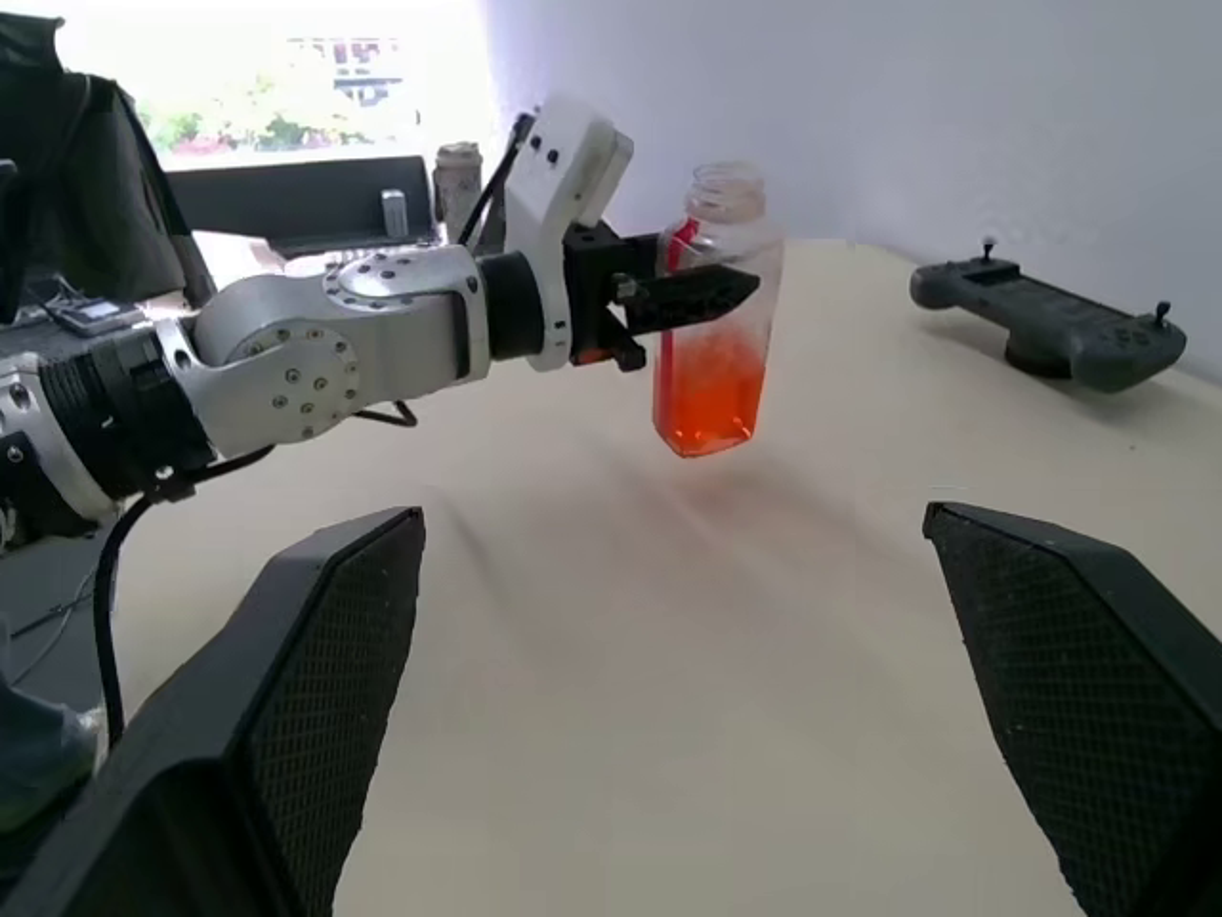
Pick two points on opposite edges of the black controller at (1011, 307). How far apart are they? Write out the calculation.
True span ≈ 19.7 cm
Endpoints: (913, 273), (1172, 364)
Span in pixels = √((1172 - 913)² + (364 - 273)²) = 275 px
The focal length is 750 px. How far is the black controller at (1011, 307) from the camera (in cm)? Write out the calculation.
Distance from the camera = focal length × true span / span in pixels = 750 × 19.7 / 275 = 53.7 cm
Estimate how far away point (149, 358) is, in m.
0.28
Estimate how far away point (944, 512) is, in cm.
10.1
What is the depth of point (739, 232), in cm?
34.8
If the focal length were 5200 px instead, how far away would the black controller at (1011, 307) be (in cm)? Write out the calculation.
Distance from the camera = focal length × true span / span in pixels = 5200 × 19.7 / 275 = 372.5 cm
